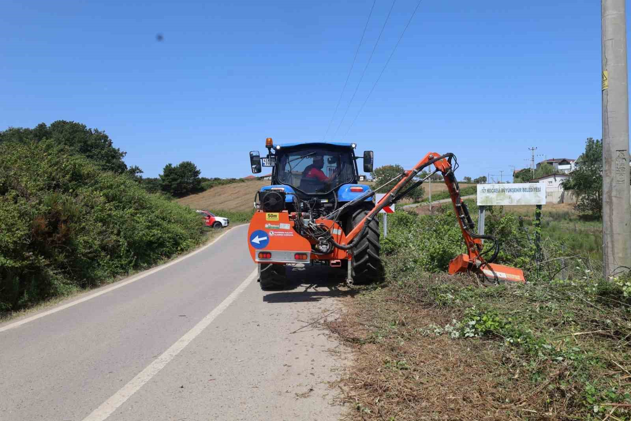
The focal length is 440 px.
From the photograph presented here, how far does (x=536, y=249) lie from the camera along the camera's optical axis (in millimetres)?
7941

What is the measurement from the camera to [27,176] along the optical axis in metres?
9.88

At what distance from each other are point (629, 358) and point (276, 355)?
130 inches

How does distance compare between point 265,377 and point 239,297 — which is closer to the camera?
point 265,377

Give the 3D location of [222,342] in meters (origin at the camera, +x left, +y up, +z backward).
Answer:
(1.16, -1.64, -5.48)

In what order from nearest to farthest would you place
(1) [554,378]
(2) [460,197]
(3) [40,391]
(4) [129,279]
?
(1) [554,378] → (3) [40,391] → (2) [460,197] → (4) [129,279]

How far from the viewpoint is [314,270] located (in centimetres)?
1047

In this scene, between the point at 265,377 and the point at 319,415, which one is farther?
the point at 265,377

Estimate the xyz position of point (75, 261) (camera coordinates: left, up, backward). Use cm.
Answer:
(545, -116, -995)

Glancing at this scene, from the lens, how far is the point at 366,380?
4.02 meters

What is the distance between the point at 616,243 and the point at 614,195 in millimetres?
561

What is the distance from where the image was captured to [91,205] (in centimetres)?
1152

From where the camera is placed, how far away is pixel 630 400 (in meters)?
2.91

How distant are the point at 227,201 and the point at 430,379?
59785mm

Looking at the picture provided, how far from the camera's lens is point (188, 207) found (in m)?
22.9

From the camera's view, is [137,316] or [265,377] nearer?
[265,377]

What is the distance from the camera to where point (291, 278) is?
9.52 meters

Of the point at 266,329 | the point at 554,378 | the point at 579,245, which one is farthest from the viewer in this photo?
the point at 579,245

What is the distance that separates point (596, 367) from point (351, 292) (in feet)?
15.7

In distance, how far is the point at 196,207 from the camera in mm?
56531

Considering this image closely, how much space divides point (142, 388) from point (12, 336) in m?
3.24

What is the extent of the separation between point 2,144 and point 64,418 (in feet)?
34.3

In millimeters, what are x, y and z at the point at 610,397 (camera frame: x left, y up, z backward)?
(-1999, -1262, -2971)
